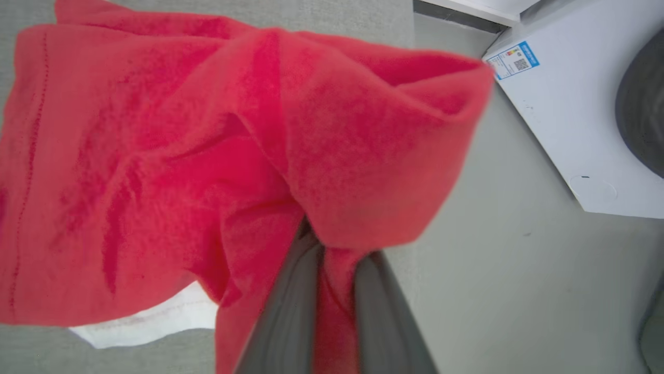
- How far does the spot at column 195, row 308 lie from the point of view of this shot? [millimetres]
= 154
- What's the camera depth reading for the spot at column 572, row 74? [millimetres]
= 573
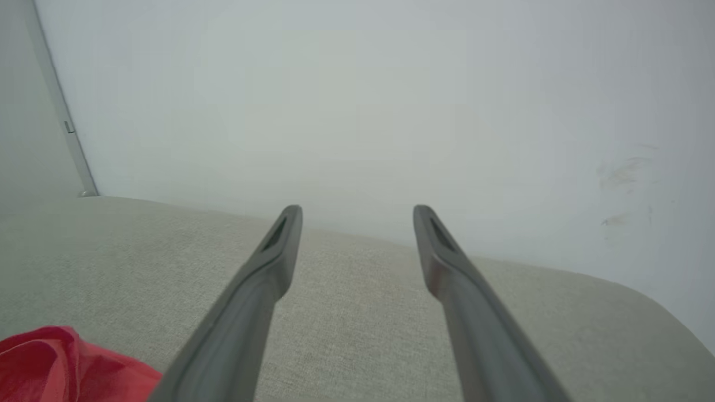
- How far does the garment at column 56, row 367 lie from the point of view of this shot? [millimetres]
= 171
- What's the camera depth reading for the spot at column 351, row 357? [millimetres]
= 260
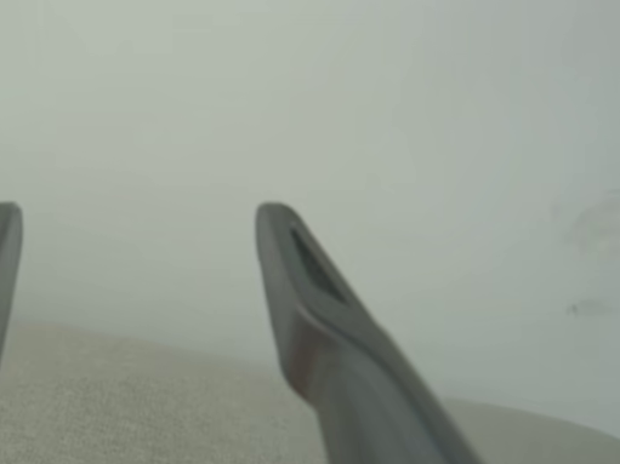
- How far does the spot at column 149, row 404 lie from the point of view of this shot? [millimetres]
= 405
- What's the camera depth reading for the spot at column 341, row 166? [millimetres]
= 631
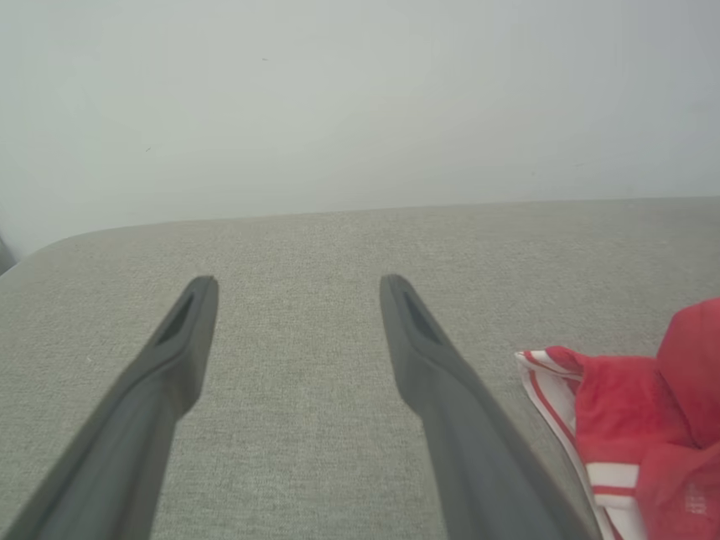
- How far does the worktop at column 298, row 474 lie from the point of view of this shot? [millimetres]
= 209
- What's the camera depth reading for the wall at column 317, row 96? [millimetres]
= 613
